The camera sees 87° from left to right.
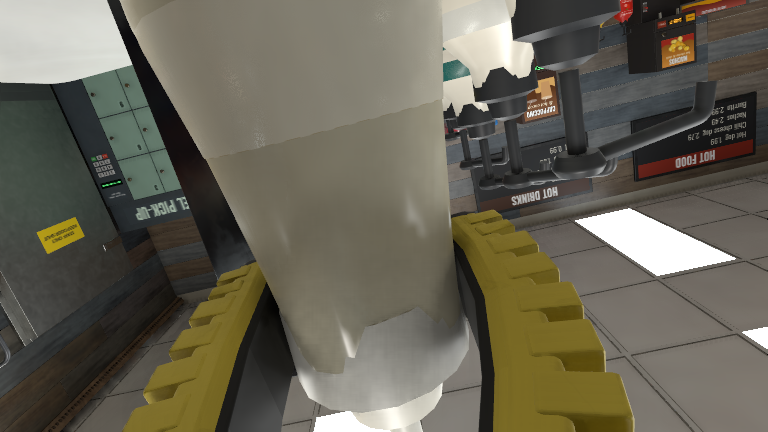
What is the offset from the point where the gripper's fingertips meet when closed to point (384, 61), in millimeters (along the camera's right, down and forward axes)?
(5, -53, -57)

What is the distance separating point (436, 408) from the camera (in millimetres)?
2092

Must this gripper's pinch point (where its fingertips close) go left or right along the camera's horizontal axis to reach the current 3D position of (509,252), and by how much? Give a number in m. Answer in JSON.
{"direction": "right", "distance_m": 0.038}

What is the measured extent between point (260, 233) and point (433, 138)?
0.045 meters

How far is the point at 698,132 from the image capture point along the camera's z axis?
12.179 ft

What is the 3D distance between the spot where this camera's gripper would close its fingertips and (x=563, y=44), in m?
0.172

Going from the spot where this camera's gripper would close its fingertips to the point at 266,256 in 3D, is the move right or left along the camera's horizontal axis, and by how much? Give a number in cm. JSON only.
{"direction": "left", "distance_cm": 2.2}

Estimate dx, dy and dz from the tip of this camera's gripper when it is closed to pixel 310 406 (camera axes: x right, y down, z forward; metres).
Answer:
(-0.417, 1.072, 2.194)

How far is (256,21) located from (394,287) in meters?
0.064

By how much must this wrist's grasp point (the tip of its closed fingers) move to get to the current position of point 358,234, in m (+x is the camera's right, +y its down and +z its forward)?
(0.000, -0.017, -0.047)

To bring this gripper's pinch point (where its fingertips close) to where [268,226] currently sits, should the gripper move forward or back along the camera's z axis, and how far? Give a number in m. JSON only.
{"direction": "back", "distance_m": 0.049}

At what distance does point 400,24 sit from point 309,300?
64mm

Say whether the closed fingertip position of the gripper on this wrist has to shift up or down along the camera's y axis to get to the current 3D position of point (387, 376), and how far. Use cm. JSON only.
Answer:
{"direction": "down", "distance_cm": 1.9}

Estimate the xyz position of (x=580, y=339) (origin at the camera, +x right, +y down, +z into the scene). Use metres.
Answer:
(0.035, 0.022, 0.072)

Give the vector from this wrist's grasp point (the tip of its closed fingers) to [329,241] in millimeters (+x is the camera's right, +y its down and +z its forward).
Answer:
(-7, -16, -48)

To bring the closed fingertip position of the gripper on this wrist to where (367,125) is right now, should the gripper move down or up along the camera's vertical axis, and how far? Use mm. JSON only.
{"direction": "up", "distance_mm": 40}

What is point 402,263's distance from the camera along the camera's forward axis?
9.8cm

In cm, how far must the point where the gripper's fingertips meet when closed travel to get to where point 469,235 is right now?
4.0

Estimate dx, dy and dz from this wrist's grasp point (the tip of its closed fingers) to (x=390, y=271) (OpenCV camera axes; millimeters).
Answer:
(7, -8, -41)

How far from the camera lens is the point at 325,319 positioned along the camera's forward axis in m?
0.098
